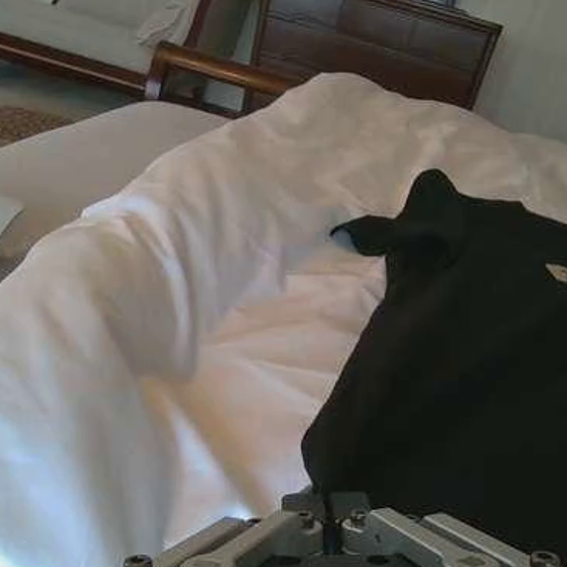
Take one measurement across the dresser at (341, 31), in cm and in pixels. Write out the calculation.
Real size ≈ 112.8 cm
Edges: (260, 17), (488, 58)
Size in pixels = sqrt((488 - 260)^2 + (58 - 17)^2) = 232 px
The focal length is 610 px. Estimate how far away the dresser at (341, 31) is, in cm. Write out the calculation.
Distance from the camera = focal length * real size / size in pixels = 610 * 112.8 / 232 = 296.6 cm
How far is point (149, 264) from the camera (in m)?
0.410
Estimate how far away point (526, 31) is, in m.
3.228
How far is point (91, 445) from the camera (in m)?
0.273
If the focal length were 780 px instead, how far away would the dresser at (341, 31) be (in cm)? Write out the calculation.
Distance from the camera = focal length * real size / size in pixels = 780 * 112.8 / 232 = 379.2 cm
